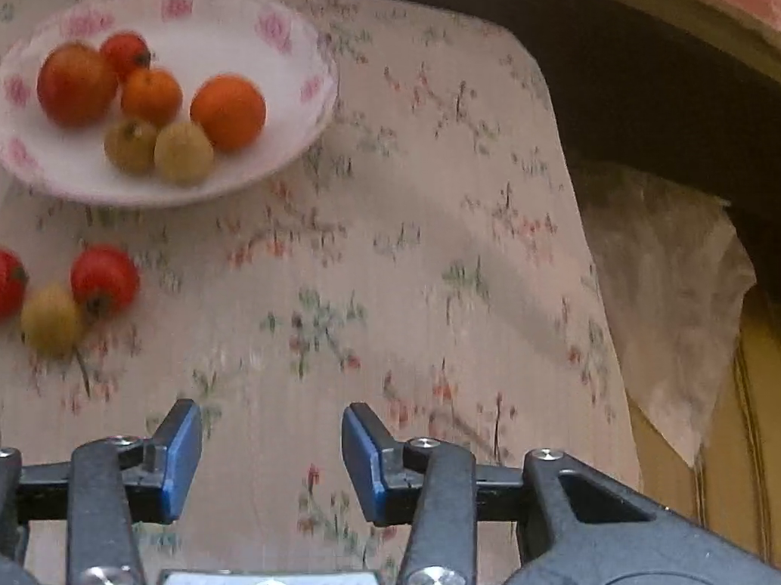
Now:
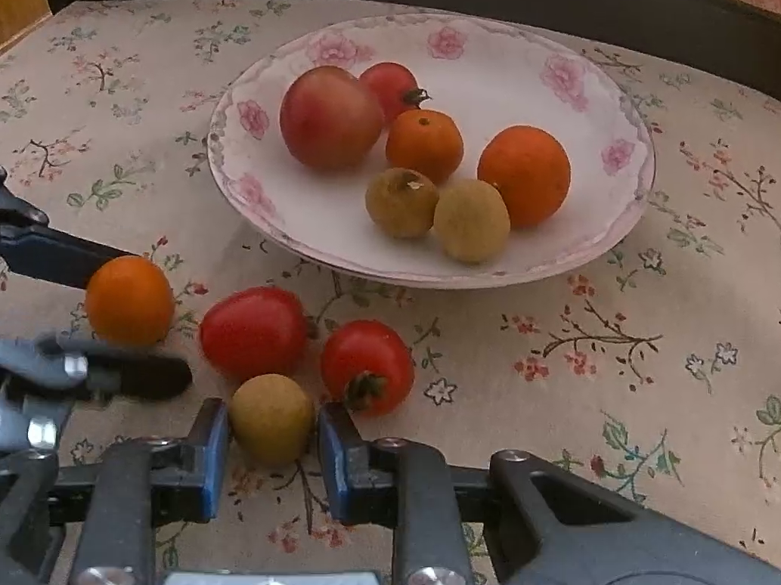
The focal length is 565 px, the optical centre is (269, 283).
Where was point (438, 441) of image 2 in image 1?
[172, 320]
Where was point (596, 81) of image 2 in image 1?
[300, 29]
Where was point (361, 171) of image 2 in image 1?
[103, 123]
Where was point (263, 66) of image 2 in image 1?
[24, 43]
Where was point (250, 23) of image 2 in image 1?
[16, 0]
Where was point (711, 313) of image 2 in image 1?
[397, 202]
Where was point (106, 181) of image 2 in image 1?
out of view
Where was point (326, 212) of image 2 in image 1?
[77, 159]
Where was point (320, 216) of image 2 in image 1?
[72, 163]
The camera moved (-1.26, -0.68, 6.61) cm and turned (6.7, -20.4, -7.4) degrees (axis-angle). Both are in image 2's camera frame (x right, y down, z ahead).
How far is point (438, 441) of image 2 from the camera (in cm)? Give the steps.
Same point in image 1: (172, 320)
Lens distortion: too large to triangulate
Estimated depth ≈ 16.2 cm
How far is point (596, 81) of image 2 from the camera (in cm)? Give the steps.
Same point in image 1: (300, 29)
Lens distortion: too large to triangulate
Estimated depth ≈ 21.4 cm
